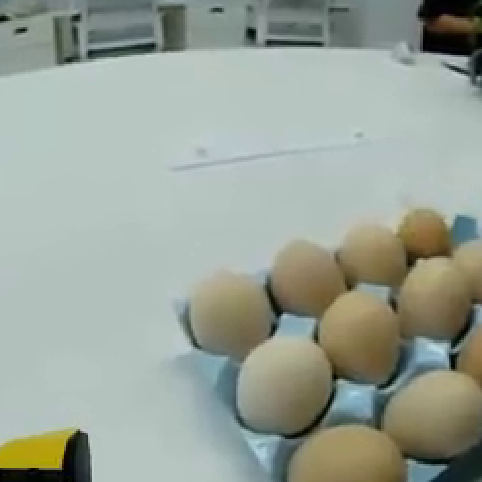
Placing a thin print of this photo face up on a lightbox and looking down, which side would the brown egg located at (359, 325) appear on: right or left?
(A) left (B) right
B

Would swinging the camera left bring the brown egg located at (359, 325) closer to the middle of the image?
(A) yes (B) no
B

